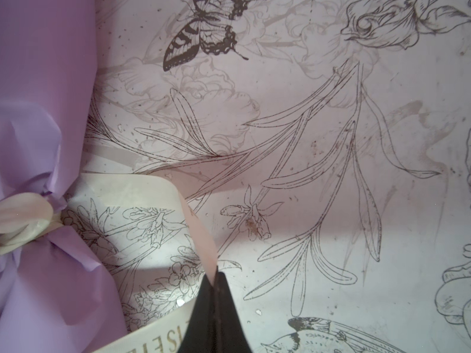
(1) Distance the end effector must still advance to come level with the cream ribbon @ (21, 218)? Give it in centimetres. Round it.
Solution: 4 centimetres
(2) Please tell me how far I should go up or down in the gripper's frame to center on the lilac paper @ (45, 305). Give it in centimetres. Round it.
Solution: 3 centimetres down
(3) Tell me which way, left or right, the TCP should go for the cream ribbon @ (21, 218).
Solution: left
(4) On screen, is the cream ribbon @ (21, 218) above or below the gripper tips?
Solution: above
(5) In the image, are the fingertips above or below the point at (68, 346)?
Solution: above
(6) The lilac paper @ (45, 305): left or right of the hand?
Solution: left
